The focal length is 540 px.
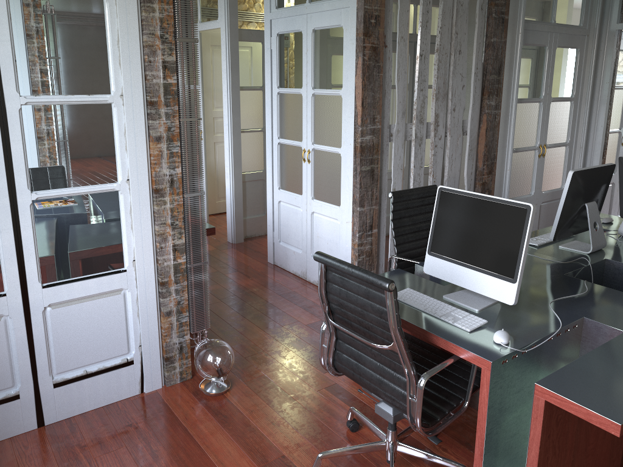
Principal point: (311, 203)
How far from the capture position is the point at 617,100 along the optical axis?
5439mm

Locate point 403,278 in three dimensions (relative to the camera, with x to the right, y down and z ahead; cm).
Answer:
(46, 37, 267)

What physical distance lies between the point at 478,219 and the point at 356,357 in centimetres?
78

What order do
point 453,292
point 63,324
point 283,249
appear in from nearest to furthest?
point 453,292 → point 63,324 → point 283,249

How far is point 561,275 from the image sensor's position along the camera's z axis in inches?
107

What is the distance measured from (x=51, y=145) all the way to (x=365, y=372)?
1735 mm

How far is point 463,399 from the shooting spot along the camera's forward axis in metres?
2.14

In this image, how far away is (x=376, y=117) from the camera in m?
3.47

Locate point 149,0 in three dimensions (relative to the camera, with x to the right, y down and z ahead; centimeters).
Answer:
(-78, -97, 258)

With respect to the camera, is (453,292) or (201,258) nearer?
(453,292)

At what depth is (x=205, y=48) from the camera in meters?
6.39

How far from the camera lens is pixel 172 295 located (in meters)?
2.94

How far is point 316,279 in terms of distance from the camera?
4.51 meters

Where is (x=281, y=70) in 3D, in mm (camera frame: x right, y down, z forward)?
(-249, -1119, 4546)

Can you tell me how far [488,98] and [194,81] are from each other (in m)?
2.37

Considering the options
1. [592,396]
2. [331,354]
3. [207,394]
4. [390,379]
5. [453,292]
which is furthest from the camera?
[207,394]

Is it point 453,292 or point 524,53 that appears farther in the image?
point 524,53

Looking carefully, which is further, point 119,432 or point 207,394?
point 207,394

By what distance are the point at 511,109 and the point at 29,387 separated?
3781 mm

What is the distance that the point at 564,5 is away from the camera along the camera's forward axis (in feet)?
15.1

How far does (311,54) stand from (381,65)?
3.02 feet

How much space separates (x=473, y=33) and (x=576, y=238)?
3459 mm

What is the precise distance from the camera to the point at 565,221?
3014mm
